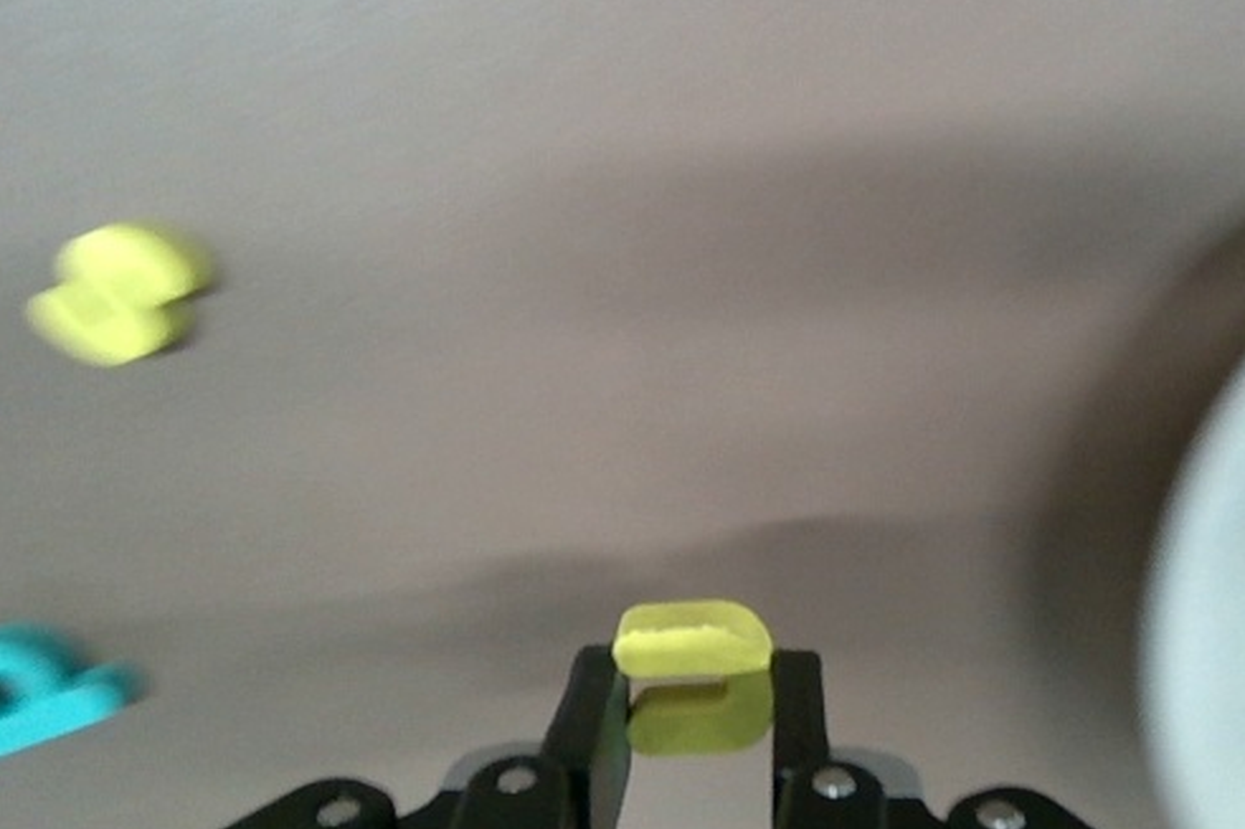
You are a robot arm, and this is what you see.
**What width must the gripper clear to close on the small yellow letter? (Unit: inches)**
Somewhere near 0.9 in.

